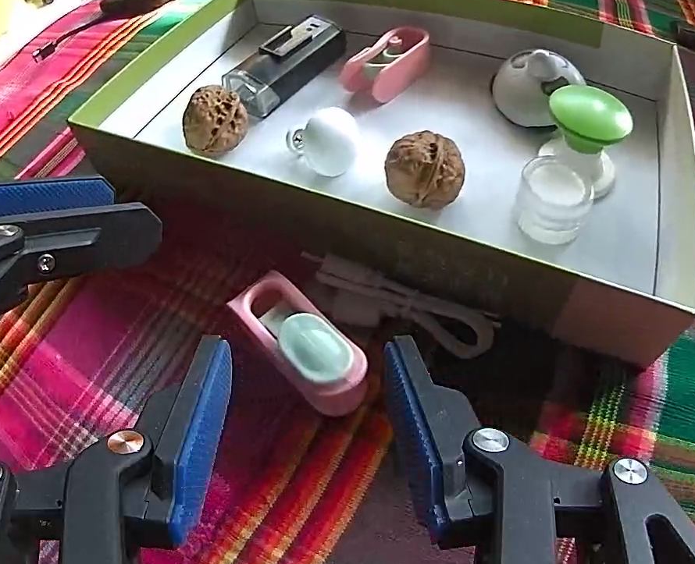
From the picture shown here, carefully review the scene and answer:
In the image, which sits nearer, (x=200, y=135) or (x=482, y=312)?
(x=482, y=312)

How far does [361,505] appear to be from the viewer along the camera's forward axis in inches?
4.79

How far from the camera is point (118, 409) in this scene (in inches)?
5.58

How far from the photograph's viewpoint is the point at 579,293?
0.12 meters

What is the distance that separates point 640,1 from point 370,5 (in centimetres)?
22.1

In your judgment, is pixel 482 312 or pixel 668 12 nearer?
pixel 482 312

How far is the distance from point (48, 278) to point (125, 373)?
0.176 ft

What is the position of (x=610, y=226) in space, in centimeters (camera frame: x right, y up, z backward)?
(9.8, 1.8, -15.9)

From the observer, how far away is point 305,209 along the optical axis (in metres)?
0.14

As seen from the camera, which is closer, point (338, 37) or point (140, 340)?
point (140, 340)

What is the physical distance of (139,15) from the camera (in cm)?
31.0

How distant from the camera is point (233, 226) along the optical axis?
0.18 meters

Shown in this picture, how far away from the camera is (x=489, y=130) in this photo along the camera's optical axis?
7.53 inches

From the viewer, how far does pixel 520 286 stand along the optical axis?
0.414 ft

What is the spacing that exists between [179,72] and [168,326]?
0.14m

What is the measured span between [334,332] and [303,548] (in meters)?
0.06

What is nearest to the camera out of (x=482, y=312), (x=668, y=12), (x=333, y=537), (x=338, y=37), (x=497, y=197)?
(x=333, y=537)

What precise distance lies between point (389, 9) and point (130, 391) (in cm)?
21.7

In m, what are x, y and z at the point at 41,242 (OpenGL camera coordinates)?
(-0.077, 0.008, -0.104)

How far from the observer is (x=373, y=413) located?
5.34 inches

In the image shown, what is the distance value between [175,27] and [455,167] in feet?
0.53

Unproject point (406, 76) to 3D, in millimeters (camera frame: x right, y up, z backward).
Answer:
(29, 94, -207)

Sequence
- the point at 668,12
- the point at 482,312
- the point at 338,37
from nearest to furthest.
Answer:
the point at 482,312 < the point at 338,37 < the point at 668,12
